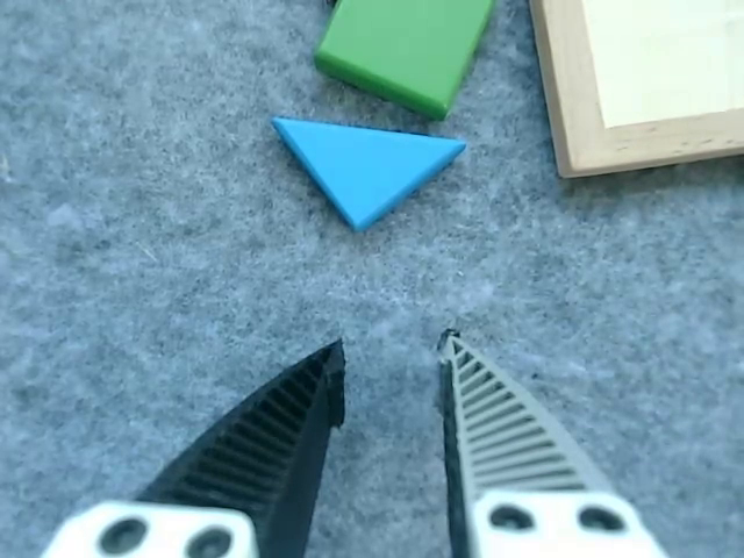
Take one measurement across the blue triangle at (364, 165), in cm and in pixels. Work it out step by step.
Real span ≈ 2.4 cm
Edges: (356, 230), (369, 128)
Span in pixels = √((369 - 356)² + (230 - 128)²) = 103 px
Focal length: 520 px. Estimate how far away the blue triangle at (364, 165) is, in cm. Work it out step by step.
Depth = focal length × real span / span in pixels = 520 × 2.4 / 103 = 12.1 cm
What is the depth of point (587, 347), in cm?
12.7
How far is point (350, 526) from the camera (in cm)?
12.4
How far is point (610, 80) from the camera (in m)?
0.123
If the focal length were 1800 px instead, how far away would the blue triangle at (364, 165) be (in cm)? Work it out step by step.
Depth = focal length × real span / span in pixels = 1800 × 2.4 / 103 = 41.9 cm
